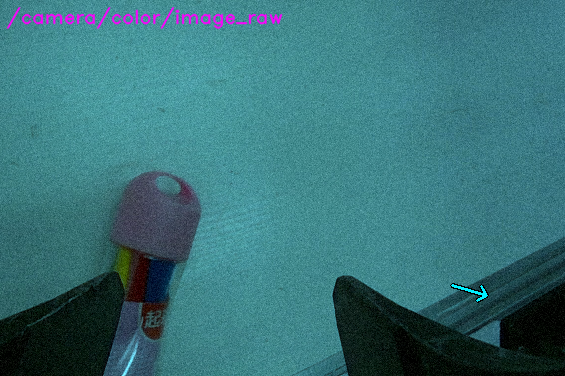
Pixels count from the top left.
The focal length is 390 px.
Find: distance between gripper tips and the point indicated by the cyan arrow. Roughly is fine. approximately 32 cm
